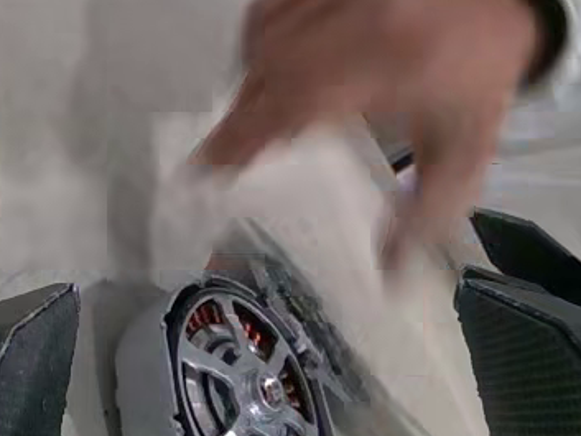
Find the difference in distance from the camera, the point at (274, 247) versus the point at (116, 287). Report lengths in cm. 11.1 cm
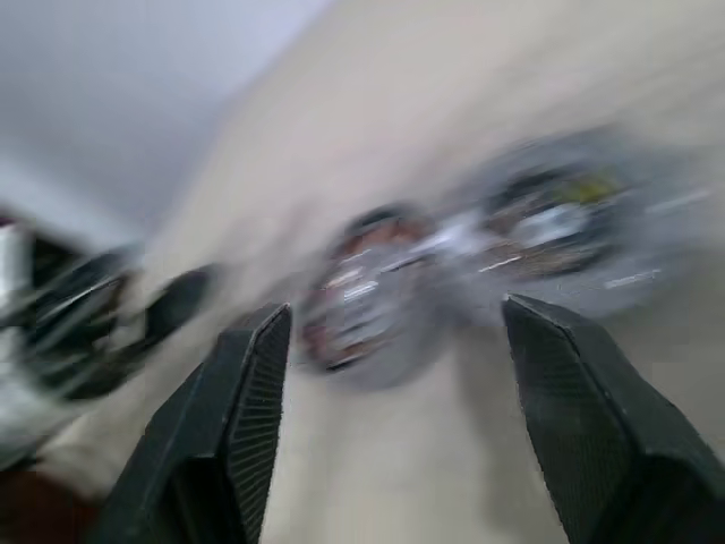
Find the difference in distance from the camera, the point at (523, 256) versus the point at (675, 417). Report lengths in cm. 7.5 cm
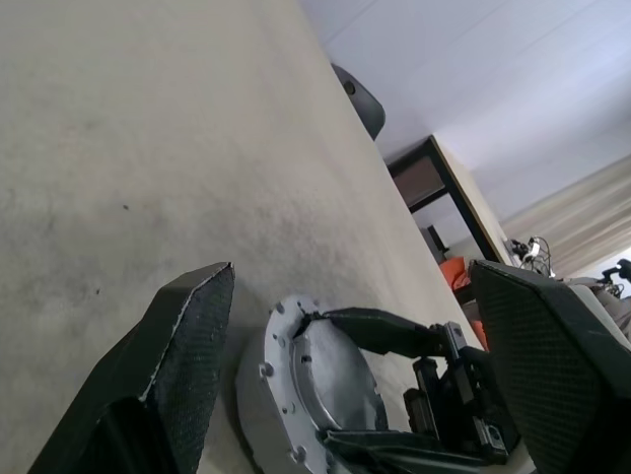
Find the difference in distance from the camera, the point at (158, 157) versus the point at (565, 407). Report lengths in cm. 12.9 cm
